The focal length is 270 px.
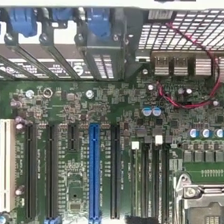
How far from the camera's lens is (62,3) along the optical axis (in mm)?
119

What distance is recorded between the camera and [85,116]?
267 mm

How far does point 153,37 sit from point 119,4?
89mm

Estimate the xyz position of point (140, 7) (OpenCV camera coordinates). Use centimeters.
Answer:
(1.3, -4.5, 11.8)

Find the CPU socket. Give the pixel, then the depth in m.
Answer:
[216,215], 0.253 m

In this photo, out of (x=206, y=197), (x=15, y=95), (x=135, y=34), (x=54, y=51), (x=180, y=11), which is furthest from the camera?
(x=15, y=95)

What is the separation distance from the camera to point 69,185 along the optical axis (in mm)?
264

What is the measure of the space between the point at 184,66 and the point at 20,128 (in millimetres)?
166

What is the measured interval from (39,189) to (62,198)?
0.02 m

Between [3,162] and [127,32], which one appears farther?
[3,162]

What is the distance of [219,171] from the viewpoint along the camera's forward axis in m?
0.26

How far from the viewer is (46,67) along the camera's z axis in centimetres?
22.1

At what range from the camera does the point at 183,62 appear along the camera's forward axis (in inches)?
9.86

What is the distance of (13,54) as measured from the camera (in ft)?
0.60

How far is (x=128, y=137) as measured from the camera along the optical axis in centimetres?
26.4

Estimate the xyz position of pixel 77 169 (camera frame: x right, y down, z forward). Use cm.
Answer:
(-3.3, 5.7, 26.4)

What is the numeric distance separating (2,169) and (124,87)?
138mm

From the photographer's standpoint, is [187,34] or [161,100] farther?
[161,100]
